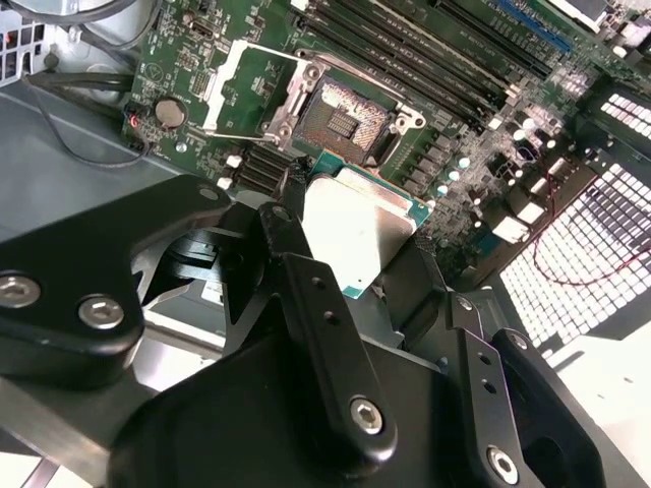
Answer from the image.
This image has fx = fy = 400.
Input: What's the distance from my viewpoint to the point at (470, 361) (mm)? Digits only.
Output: 91
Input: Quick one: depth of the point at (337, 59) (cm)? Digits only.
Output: 26.4
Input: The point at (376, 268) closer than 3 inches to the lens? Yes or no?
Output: no
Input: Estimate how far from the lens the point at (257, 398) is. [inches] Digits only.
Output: 2.6
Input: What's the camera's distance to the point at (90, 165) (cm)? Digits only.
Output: 27.1
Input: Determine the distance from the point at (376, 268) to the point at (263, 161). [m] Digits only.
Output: 0.181
